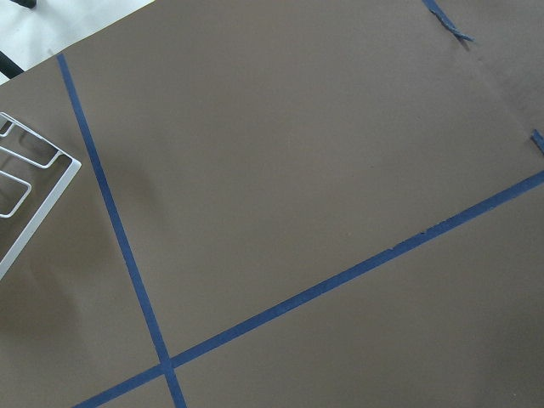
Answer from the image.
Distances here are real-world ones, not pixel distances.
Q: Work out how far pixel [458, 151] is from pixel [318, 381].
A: Roughly 24.8 cm
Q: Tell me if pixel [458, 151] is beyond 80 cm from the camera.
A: No
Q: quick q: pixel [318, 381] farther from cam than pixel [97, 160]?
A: No
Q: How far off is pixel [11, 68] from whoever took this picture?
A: Roughly 56.6 cm
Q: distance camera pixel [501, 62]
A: Roughly 39.0 cm
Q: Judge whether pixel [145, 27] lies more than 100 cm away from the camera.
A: No
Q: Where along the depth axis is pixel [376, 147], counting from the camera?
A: Roughly 39.0 cm
